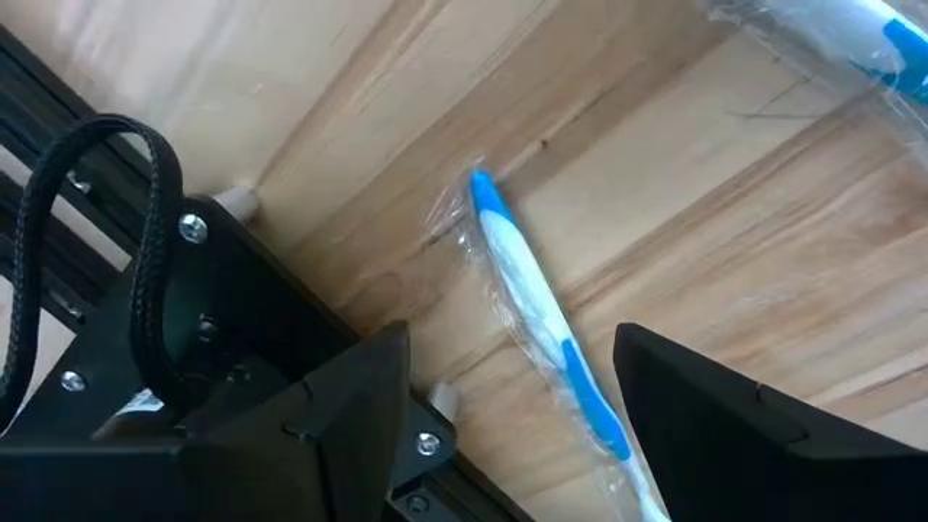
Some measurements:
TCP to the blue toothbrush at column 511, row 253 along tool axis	0.045 m
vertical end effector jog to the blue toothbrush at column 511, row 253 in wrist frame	0.008 m up
